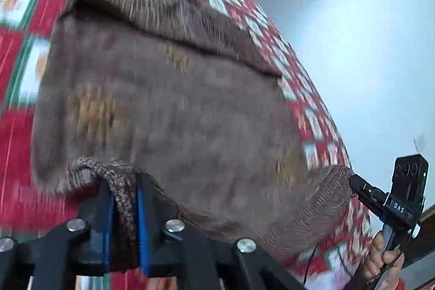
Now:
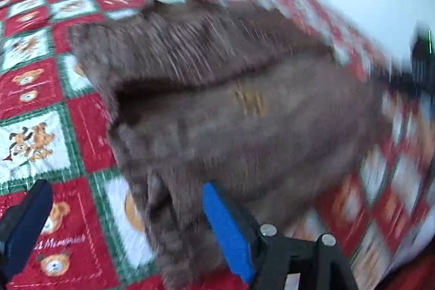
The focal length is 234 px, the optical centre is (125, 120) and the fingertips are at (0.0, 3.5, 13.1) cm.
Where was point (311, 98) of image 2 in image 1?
[237, 91]
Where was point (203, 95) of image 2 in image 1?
[141, 35]
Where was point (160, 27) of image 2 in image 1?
out of view
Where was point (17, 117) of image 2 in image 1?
out of view
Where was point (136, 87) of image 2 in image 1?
[93, 0]
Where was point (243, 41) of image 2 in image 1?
[200, 28]
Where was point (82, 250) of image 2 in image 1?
out of view
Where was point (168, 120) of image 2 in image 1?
[103, 30]
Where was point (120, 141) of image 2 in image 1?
[62, 24]
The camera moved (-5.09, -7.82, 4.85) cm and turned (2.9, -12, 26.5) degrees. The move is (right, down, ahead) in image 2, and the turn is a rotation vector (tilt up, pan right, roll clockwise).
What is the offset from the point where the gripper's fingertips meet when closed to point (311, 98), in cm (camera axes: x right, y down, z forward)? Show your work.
In image 1: (237, 91)
Lens distortion: large, but it mostly cancels out here
Without the rotation = (237, 91) rotated by (-2.9, 12, -26.5) degrees = (275, 36)
Parallax in y = 36 − 98 = -62 px
Pixels from centre = 36 − 120 = -84 px
Depth = (focal length × move down − pixels from centre × move ahead) / parallax = (234 × (-7.82) − (-84) × 4.85) / (-62) = (-1829.88 − (-407.4)) / (-62) = -1422.48 / (-62) = 22.9 cm
Right of the camera ≈ 23.9 cm
Down from the camera ≈ -2.9 cm
From the fingertips = (right, down, depth) − fingertips = (23.9, -2.9, 22.9) − (0.0, 3.5, 13.1) = (23.9, -6.4, 9.8) cm
Would closing now pinch that exact spot? no
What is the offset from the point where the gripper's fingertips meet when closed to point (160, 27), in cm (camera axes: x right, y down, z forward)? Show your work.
In image 1: out of view, so can't triangulate
Depth ≈ 30.8 cm
Right of the camera ≈ 4.8 cm
Down from the camera ≈ -13.2 cm
From the fingertips = (right, down, depth) − fingertips = (4.8, -13.2, 30.8) − (0.0, 3.5, 13.1) = (4.8, -16.7, 17.7) cm
Would closing now pinch that exact spot? no
